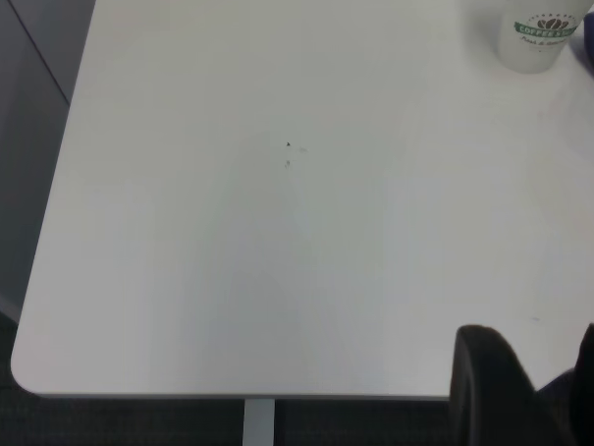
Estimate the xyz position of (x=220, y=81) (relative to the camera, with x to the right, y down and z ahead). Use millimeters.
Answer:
(-79, -146, 625)

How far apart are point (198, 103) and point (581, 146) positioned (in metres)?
0.374

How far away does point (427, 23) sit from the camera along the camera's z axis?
650mm

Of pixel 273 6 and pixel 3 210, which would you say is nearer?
pixel 273 6

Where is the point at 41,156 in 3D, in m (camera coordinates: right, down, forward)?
(-0.435, -0.113, 1.045)

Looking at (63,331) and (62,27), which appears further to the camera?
(62,27)

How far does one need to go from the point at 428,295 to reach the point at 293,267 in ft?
0.388

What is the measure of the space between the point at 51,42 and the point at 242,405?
0.818 metres

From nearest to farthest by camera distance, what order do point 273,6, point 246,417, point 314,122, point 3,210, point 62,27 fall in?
point 314,122, point 273,6, point 3,210, point 62,27, point 246,417

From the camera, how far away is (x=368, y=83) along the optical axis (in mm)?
616

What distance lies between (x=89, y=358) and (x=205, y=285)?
109 mm

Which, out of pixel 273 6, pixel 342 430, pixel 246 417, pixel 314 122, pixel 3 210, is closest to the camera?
pixel 314 122

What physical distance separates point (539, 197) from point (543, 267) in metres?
0.070

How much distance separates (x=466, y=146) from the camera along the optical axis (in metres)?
0.576

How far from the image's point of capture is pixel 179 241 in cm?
54.2

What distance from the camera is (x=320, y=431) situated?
1283 mm

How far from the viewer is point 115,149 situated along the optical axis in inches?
23.24

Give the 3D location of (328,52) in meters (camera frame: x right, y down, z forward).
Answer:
(0.033, -0.179, 0.637)

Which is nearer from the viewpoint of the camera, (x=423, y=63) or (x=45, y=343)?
(x=45, y=343)

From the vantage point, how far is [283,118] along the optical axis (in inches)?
23.62

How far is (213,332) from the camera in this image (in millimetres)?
501

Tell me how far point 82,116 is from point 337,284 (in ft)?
1.015

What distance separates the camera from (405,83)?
61.4cm
